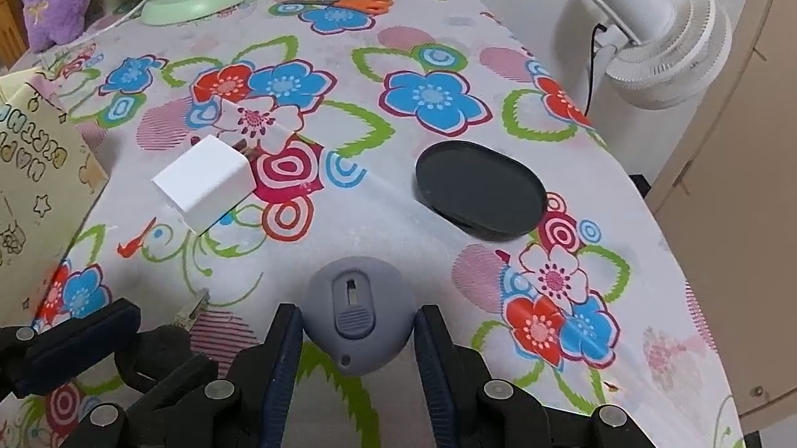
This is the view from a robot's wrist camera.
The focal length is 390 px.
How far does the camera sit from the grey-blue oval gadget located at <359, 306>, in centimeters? About 12.2 cm.
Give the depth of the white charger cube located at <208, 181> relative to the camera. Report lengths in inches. The depth is 7.5 in.
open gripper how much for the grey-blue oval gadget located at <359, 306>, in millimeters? About 37 mm, judging by the image.
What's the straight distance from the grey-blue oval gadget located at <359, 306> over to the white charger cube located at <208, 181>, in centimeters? Best guess: 11.4 cm.
